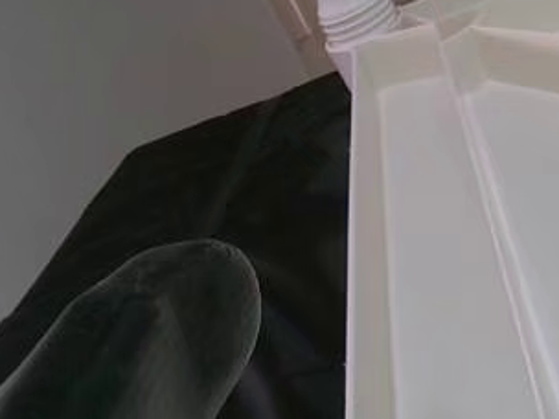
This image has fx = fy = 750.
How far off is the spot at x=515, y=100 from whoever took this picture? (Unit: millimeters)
314 mm.

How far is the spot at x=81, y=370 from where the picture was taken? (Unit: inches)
2.7 in.

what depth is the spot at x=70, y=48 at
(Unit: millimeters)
963 mm.

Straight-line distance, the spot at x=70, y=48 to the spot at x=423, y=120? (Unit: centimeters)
72.2 cm.

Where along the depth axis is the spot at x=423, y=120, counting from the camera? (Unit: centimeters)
33.1 cm.

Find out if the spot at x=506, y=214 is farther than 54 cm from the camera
No.

